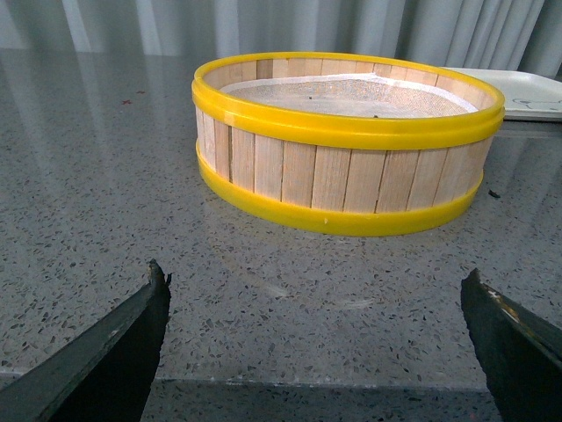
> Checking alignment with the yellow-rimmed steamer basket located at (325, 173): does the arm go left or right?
right
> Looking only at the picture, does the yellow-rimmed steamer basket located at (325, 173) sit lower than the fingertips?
no
